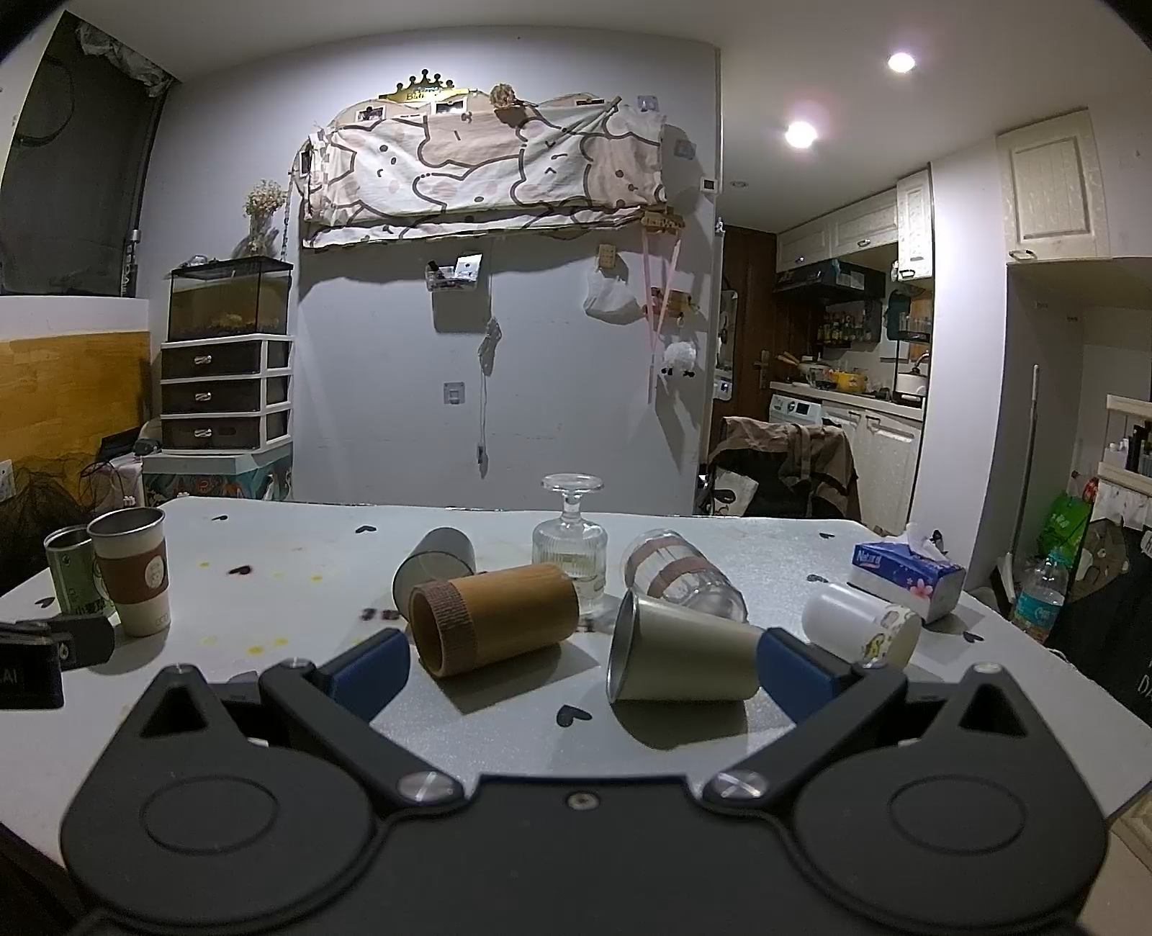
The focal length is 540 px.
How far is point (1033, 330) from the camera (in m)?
1.283
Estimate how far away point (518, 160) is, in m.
1.123
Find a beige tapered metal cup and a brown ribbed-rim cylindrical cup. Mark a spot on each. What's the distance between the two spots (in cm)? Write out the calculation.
Beige tapered metal cup: at (669, 651), depth ≈ 32.8 cm
Brown ribbed-rim cylindrical cup: at (474, 622), depth ≈ 35.7 cm
Gap in the image plane ≈ 13.1 cm
Depth gap = 35.7 - 32.8 = 2.9 cm
Distance = √(gap in the image plane² + depth gap²) = √(13.1² + 2.9²) = 13.4 cm
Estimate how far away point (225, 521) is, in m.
0.643
